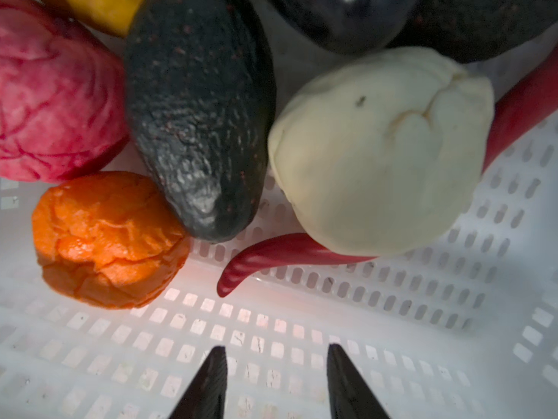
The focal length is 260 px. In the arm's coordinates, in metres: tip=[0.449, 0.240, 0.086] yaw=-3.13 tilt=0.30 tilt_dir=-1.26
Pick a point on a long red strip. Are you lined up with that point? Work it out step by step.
Long red strip: pixel (274, 258)
Going straight down, the gripper lands at: (280, 277)
Gap right in the image ~ -0.004 m
Gap up in the image ~ 0.017 m
Image right, in the arm's axes = (cos(yaw), sin(yaw)) = (cos(-3.13), sin(-3.13)) = (-1.000, -0.012)
Image up, in the arm's axes = (-sin(yaw), cos(yaw)) = (0.012, -1.000)
Move = gap right * image right + gap up * image up = -0.004 * (-1.000, -0.012) + 0.017 * (0.012, -1.000) = (0.004, -0.017) m
Goal = tip + move = (0.449, 0.240) + (0.004, -0.017) = (0.453, 0.223) m
Distance to move = sqrt(0.004**2 + (-0.017)**2) = 0.017 m
Lined up (within 0.02 m)? 0.017 < 0.02, so yes
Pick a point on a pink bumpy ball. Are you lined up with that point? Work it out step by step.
Pink bumpy ball: pixel (10, 80)
Going straight down, the gripper lands at: (280, 277)
Gap right in the image ~ -0.087 m
Gap up in the image ~ 0.092 m
Image right, in the arm's axes = (cos(yaw), sin(yaw)) = (cos(-3.13), sin(-3.13)) = (-1.000, -0.012)
Image up, in the arm's axes = (-sin(yaw), cos(yaw)) = (0.012, -1.000)
Move = gap right * image right + gap up * image up = -0.087 * (-1.000, -0.012) + 0.092 * (0.012, -1.000) = (0.088, -0.091) m
Goal = tip + move = (0.449, 0.240) + (0.088, -0.091) = (0.537, 0.149) m
Distance to move = sqrt(0.088**2 + (-0.091)**2) = 0.127 m
Lined up (within 0.02 m)? 0.127 >= 0.02, so no
